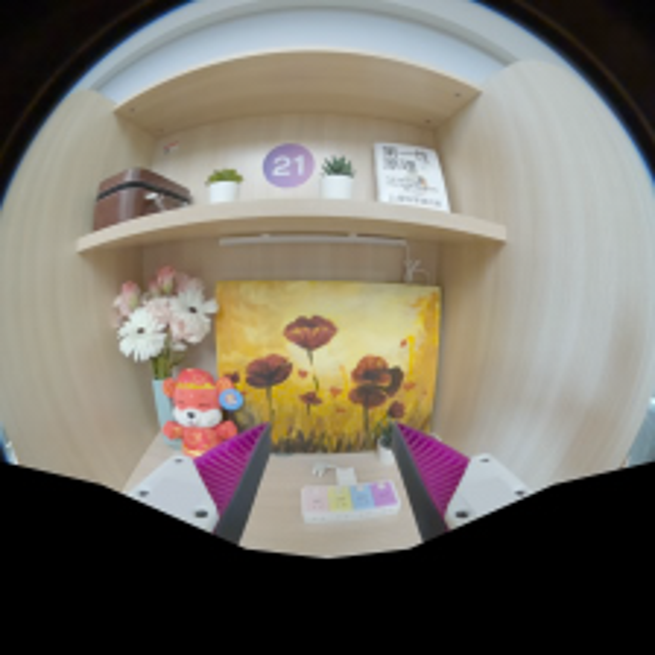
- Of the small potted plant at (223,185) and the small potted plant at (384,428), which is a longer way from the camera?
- The small potted plant at (384,428).
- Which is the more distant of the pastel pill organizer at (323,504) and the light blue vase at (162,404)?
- The light blue vase.
